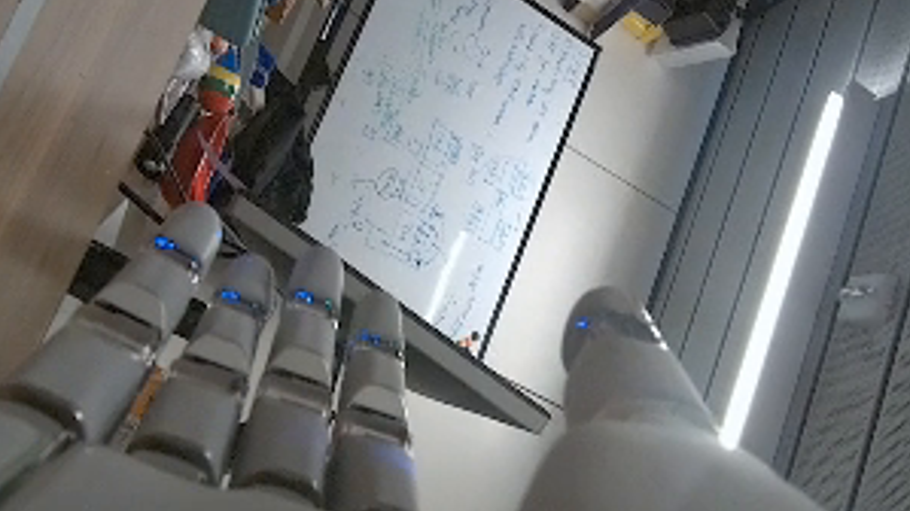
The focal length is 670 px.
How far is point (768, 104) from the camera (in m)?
2.321
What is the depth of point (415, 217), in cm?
199.8
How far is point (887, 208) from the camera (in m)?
1.741
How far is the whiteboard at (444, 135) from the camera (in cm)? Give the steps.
Real size ≈ 67.3 cm
Edge pixels: (334, 94), (548, 175)
Apparent size = √((548 - 334)² + (175 - 94)²) = 229 px
Distance = focal length · real size / apparent size = 670 · 67.3 / 229 = 196.9 cm
